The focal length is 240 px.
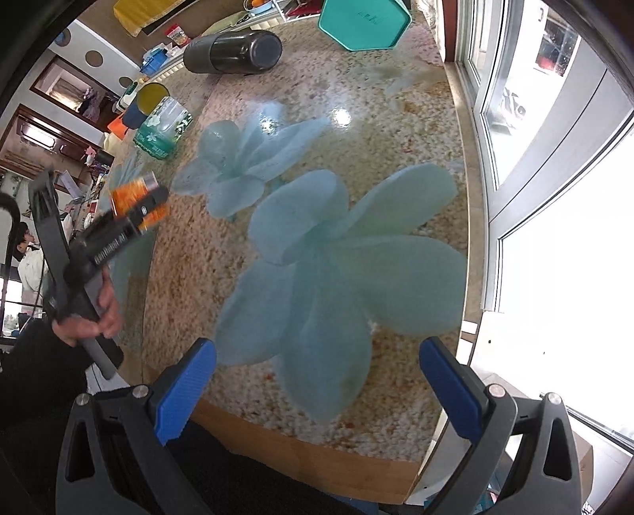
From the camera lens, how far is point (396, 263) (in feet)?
0.545

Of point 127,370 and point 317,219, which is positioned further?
point 127,370

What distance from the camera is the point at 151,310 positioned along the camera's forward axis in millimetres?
236

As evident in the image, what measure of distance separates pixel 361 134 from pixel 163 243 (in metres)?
0.244

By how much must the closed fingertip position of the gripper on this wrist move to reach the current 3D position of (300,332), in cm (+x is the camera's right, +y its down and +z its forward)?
(-1.6, 1.1, 5.0)

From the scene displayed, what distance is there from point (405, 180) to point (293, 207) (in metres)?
0.093

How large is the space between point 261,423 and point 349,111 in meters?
0.296

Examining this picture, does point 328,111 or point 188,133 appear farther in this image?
point 188,133

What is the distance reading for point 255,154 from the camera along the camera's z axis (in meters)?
0.219

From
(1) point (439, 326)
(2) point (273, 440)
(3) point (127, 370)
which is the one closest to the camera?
(1) point (439, 326)

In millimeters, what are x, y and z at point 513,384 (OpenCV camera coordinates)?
(328, 196, 277)

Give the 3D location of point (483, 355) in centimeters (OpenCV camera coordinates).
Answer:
(26.5, 14.0, 31.2)

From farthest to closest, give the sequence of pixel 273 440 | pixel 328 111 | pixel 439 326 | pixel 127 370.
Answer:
pixel 127 370
pixel 328 111
pixel 273 440
pixel 439 326

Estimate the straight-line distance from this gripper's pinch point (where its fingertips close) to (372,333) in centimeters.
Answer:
5.0

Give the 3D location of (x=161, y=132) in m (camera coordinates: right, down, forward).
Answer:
(-0.204, -0.176, 0.227)

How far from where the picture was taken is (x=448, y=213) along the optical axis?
15.9 centimetres

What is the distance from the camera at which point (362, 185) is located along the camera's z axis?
0.596 feet

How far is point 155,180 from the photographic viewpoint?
20.1cm

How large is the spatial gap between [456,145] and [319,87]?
156 mm

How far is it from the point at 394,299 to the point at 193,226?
0.679 feet

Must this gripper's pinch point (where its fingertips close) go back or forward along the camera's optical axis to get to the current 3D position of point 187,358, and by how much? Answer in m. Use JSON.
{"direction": "back", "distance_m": 0.042}

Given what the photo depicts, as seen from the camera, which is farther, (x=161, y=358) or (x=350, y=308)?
(x=161, y=358)

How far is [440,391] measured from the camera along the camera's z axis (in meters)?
0.085

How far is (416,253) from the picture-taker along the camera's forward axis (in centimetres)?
16.3

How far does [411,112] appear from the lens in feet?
0.585

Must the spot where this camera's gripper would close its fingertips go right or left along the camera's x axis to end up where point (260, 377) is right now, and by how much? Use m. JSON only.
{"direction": "left", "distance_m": 0.050}

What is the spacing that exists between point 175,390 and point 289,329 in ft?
0.382
